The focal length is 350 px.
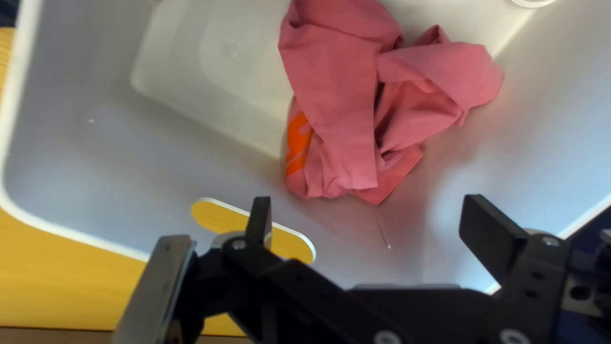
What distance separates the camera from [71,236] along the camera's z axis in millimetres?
182

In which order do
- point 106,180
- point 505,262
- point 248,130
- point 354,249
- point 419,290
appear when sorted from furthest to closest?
point 248,130 > point 354,249 > point 106,180 > point 505,262 > point 419,290

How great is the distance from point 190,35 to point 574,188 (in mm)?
287

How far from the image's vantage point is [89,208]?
19.4 cm

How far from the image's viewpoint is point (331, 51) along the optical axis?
263 millimetres

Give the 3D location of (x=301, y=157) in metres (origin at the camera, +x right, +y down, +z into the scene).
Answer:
(-0.003, -0.013, 0.301)

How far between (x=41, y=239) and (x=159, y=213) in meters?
0.267

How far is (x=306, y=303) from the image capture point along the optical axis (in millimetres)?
81

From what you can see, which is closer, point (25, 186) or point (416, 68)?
point (25, 186)

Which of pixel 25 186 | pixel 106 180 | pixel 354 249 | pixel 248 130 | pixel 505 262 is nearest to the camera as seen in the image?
pixel 505 262

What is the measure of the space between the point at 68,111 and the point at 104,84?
0.188 ft

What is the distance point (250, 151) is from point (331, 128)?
0.092 m

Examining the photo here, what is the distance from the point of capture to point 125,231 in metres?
0.197

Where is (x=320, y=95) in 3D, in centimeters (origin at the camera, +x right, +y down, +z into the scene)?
(1.2, -6.0, 27.4)

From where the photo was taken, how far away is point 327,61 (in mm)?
266

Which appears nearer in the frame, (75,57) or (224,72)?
(75,57)

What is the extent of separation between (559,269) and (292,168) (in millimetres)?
231

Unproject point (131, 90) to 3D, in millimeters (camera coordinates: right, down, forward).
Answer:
(-147, -69, 297)

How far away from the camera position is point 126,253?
0.629 ft

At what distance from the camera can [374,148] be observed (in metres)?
0.277

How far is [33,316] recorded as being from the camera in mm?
455

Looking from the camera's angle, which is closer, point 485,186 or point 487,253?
point 487,253

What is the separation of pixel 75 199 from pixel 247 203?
11.3cm
